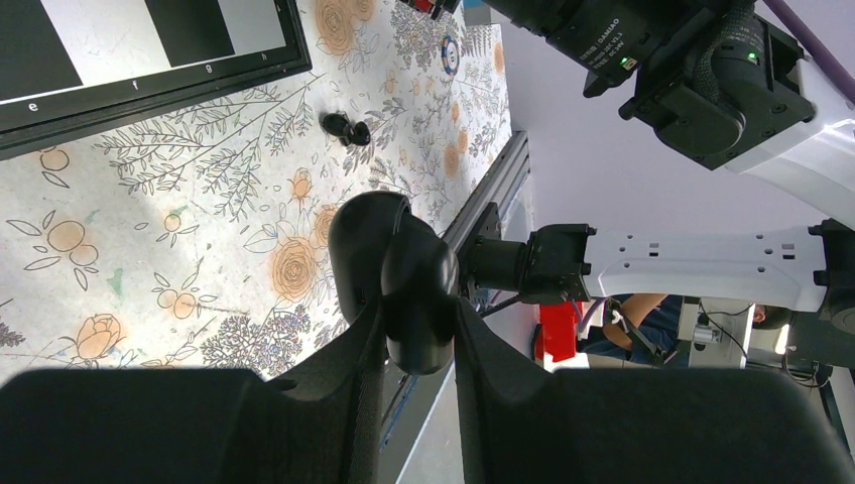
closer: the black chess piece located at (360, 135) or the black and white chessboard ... The black and white chessboard
